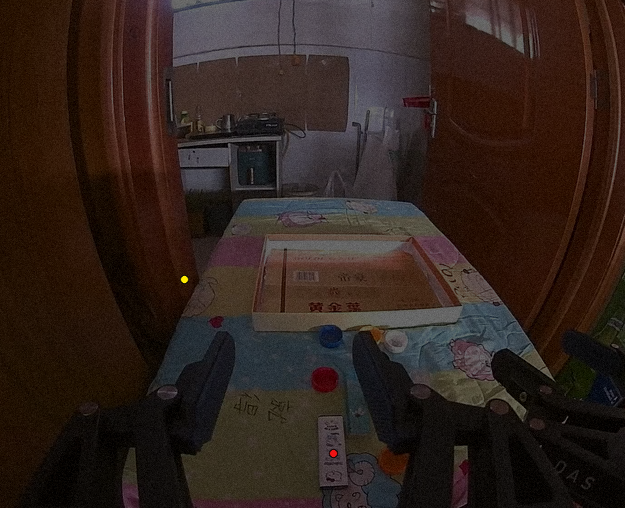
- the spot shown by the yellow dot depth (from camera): 15.7 in
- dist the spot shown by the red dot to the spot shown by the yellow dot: 12.7 in
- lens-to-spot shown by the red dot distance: 8.2 in
